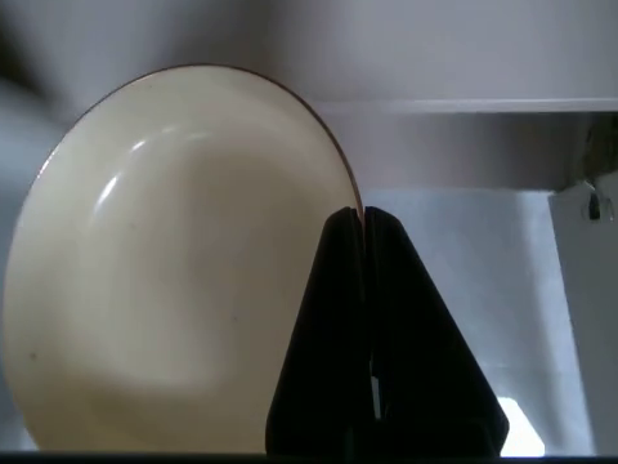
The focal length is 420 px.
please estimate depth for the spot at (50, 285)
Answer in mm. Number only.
154
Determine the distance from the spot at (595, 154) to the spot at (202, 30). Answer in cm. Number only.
32.7
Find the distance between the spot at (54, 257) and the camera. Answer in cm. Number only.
15.6
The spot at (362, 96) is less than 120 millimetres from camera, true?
Nope
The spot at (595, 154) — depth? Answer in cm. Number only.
34.9
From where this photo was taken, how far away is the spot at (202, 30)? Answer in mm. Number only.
249
